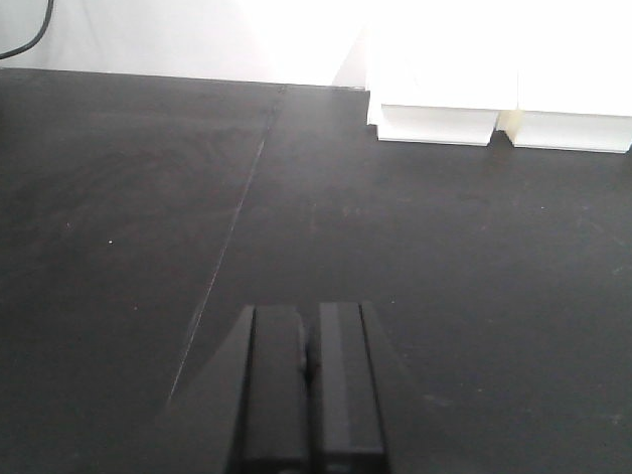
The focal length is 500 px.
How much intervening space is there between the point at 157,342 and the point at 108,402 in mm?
47

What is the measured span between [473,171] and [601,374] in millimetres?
265

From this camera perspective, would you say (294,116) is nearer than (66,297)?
No

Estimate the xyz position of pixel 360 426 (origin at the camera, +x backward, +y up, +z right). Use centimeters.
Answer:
(-7.8, -2.9, 0.7)

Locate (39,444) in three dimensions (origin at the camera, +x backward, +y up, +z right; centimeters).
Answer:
(-25.9, -10.7, -14.2)

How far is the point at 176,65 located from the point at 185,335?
22.26 inches

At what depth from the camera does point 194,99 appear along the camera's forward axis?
68.2 centimetres

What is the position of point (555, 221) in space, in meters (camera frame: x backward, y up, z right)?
(-0.460, 0.014, 0.217)

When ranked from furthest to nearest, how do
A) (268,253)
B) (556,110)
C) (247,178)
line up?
(556,110)
(247,178)
(268,253)

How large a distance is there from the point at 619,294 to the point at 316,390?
1.221 feet

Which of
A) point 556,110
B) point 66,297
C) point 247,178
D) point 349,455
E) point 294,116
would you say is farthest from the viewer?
point 294,116

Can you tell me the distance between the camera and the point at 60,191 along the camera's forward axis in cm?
46.1

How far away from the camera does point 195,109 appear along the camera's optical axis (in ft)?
2.13

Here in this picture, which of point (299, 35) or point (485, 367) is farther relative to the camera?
point (299, 35)

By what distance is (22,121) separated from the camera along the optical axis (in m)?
0.59

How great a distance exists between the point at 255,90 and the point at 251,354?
67.4 cm

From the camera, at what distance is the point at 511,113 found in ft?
1.93

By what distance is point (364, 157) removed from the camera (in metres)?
0.55

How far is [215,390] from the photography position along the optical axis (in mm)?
84

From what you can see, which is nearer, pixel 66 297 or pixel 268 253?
pixel 66 297

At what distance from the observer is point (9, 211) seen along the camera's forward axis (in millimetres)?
430

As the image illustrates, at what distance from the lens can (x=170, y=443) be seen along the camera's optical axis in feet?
0.23

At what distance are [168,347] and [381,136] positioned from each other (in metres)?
0.38
